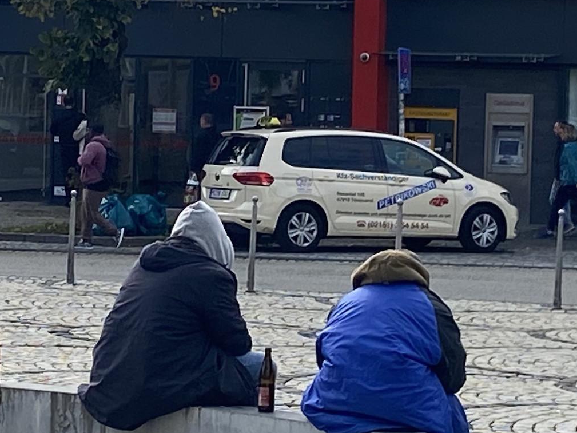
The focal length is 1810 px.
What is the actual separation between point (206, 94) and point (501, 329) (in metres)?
16.2

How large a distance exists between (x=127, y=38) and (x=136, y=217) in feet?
14.6

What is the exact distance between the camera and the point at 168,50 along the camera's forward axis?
99.3 feet

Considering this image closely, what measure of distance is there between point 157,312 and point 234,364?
49 cm

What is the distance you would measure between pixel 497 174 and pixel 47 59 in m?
8.38

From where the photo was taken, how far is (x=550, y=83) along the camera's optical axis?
29168 millimetres

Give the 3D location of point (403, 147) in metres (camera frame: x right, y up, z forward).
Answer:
(1.49, 0.90, 23.57)

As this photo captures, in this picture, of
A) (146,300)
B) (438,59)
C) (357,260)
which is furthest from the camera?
(438,59)

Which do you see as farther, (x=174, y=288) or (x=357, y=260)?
(x=357, y=260)

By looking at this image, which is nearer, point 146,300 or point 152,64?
point 146,300

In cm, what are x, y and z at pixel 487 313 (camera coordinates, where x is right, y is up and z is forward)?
(173, -84, 1588)

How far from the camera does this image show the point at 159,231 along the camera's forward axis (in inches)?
975

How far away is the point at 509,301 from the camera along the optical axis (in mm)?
17186

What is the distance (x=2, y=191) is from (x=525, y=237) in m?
9.71

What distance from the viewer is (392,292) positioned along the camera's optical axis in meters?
7.71

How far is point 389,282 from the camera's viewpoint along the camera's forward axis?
25.4ft

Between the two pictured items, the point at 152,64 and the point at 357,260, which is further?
the point at 152,64

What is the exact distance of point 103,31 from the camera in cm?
2426

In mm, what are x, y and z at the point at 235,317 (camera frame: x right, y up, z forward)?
(-244, -467, 8388)

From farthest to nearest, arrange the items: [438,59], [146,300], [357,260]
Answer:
[438,59], [357,260], [146,300]

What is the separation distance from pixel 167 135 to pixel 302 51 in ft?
9.00

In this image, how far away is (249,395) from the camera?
27.6ft

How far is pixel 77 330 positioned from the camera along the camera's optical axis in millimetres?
13598
